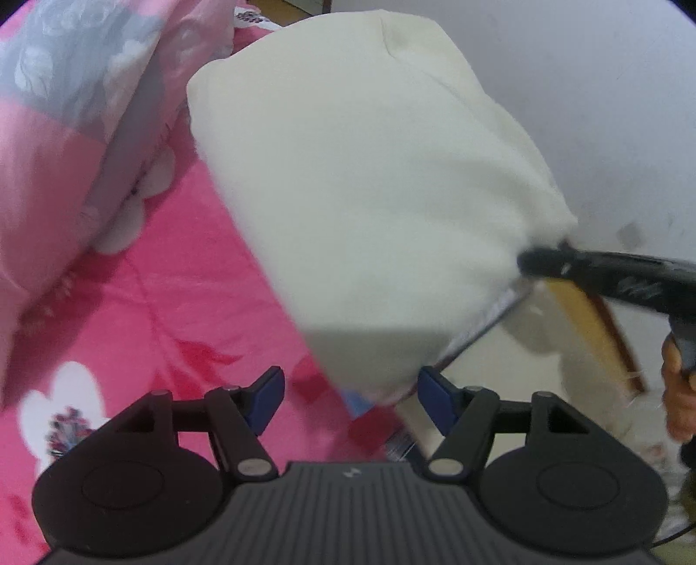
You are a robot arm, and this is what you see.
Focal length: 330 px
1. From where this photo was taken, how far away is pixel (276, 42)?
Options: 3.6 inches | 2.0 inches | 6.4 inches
6.4 inches
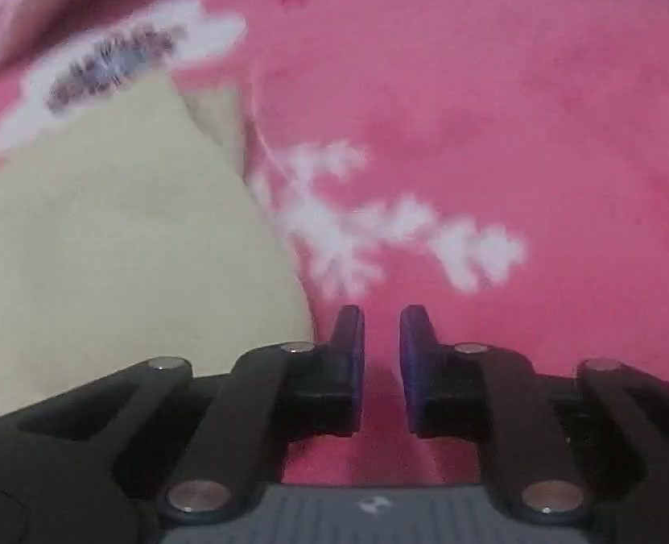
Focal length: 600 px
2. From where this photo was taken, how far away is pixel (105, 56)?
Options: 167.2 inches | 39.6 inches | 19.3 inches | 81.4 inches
19.3 inches
